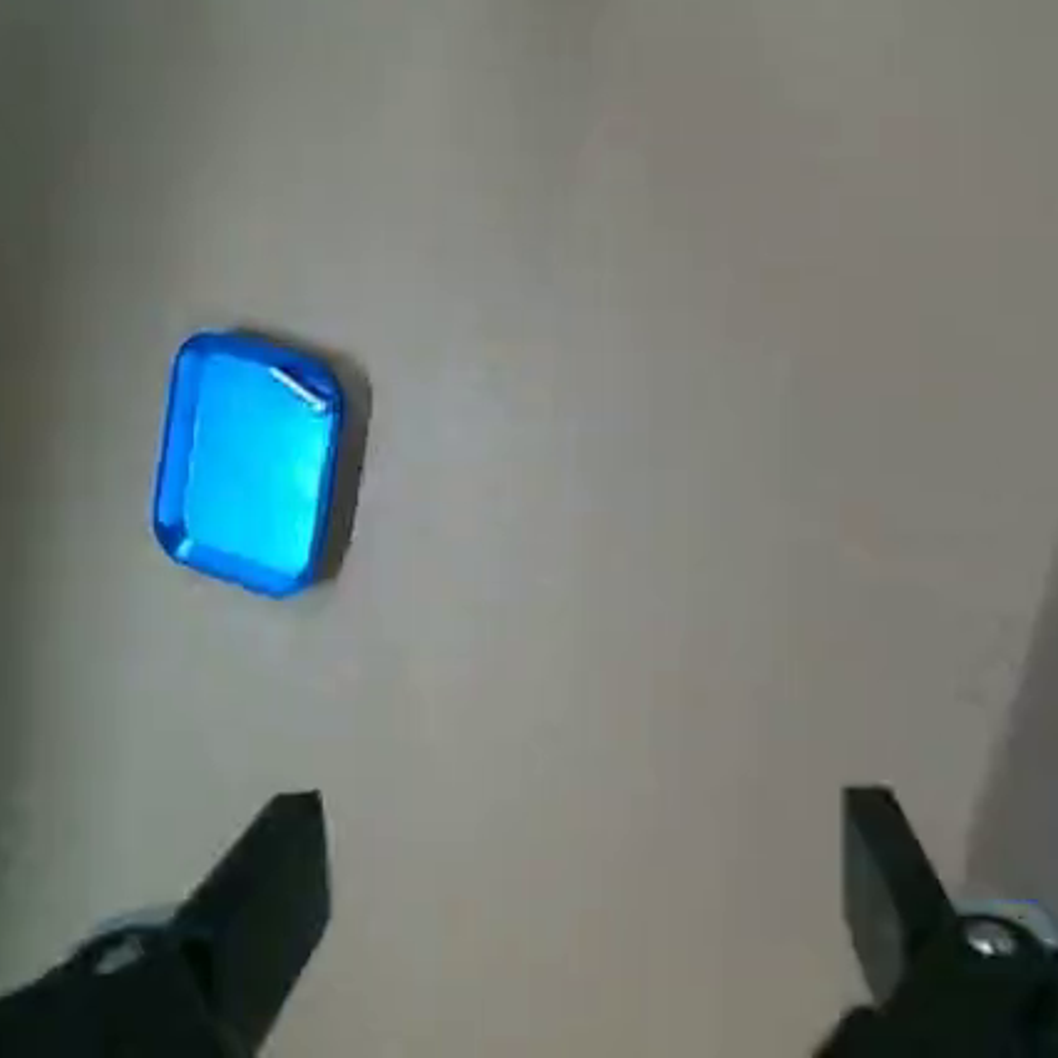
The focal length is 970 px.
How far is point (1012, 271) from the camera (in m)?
0.335
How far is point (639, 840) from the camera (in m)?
0.404
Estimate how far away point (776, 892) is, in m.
0.387
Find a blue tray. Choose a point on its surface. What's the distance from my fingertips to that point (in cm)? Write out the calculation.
Where the fingertips would meet: pixel (591, 803), depth ~ 15.6 cm
Blue tray: pixel (247, 473), depth ~ 43.9 cm
Ahead = object depth - fingertip depth = 43.9 - 15.6 = 28.3 cm
Right of the fingertips ~ -17.3 cm
Down from the fingertips ~ -5.1 cm
Total distance = sqrt(ahead**2 + right**2 + down**2) = sqrt(28.3**2 + (-17.3)**2 + (-5.1)**2) = 33.6 cm
